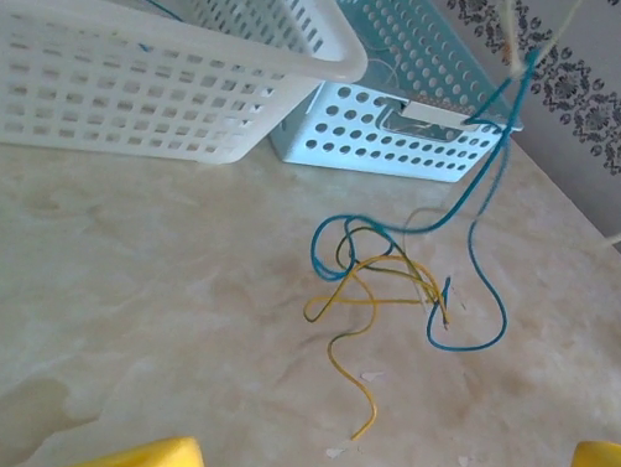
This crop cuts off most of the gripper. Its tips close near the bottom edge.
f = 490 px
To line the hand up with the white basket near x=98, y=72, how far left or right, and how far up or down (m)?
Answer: Left: 0.123 m, up: 0.064 m
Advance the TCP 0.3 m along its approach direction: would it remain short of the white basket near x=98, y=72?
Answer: Nope
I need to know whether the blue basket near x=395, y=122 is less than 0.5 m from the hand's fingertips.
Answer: Yep
